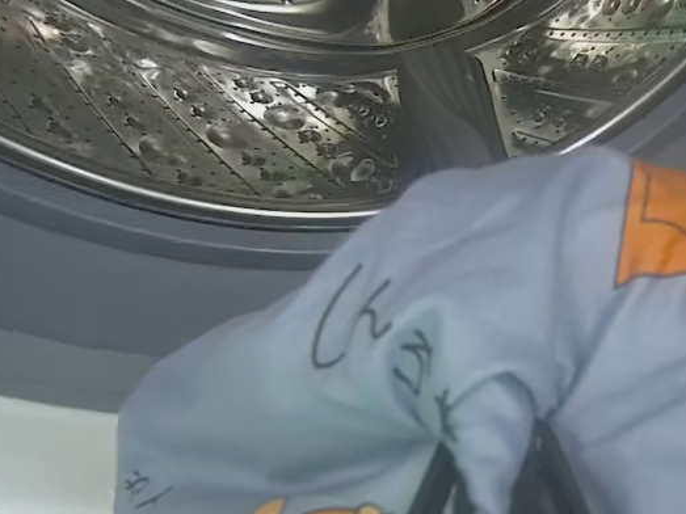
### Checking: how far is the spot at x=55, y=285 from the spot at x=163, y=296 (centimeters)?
2.7

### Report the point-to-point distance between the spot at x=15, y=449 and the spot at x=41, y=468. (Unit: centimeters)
1.3

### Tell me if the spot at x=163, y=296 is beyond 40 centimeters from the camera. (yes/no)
No

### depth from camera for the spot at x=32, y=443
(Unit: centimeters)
20.4

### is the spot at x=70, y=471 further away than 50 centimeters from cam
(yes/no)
No

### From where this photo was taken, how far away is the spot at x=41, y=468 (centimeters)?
21.4

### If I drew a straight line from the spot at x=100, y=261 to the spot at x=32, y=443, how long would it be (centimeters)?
5.5

